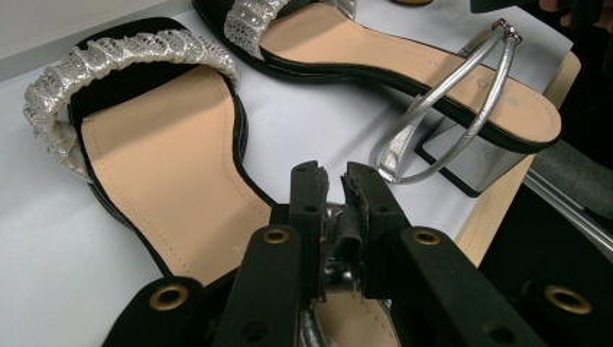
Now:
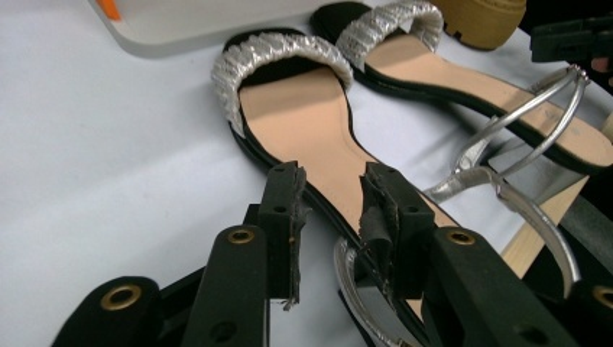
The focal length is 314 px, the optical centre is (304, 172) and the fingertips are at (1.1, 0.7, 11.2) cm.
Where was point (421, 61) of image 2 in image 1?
[335, 34]
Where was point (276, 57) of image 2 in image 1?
[99, 73]
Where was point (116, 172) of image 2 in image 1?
out of view
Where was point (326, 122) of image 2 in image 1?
[203, 141]
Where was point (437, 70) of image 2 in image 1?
[354, 42]
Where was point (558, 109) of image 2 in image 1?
[493, 74]
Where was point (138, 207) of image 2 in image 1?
out of view
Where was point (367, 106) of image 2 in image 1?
[272, 101]
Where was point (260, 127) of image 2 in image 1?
[110, 167]
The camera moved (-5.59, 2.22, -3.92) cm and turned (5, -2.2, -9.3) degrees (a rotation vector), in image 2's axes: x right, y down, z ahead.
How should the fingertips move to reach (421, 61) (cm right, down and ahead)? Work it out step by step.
Same point in image 1: (335, 34)
Lens distortion: small
Without the rotation = (335, 34) rotated by (-5, 2.2, 9.3) degrees = (365, 72)
Parallax in x = 365 − 421 = -56 px
Pixels from centre = 365 − 304 = 61 px
Depth = (focal length × move right − pixels from centre × move ahead) / parallax = (314 × (-5.59) − 61 × (-3.92)) / (-56) = (-1755.26 − (-239.12)) / (-56) = -1516.14 / (-56) = 27.1 cm
Right of the camera = (x − centre x) × depth / focal length = (421 − 304) × 27.1 / 314 = 10.1 cm
Down from the camera = (y − centre y) × depth / focal length = (61 − 172) × 27.1 / 314 = -9.6 cm
Offset = (right, down, depth) − fingertips = (10.1, -9.6, 27.1) − (1.1, 0.7, 11.2) = (9.0, -10.3, 15.9) cm
Between the fingers? no
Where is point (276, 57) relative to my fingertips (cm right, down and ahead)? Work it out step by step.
Same point in image 1: (99, 73)
Lens distortion: small
Without the rotation = (99, 73) rotated by (-5, 2.2, 9.3) degrees = (136, 75)
Parallax in x = 136 − 276 = -140 px
Pixels from centre = 136 − 304 = -168 px
Depth = (focal length × move right − pixels from centre × move ahead) / parallax = (314 × (-5.59) − (-168) × (-3.92)) / (-140) = (-1755.26 − 658.56) / (-140) = -2413.82 / (-140) = 17.2 cm
Right of the camera = (x − centre x) × depth / focal length = (276 − 304) × 17.2 / 314 = -1.5 cm
Down from the camera = (y − centre y) × depth / focal length = (57 − 172) × 17.2 / 314 = -6.3 cm
Offset = (right, down, depth) − fingertips = (-1.5, -6.3, 17.2) − (1.1, 0.7, 11.2) = (-2.6, -7.0, 6.0) cm
Between the fingers? no
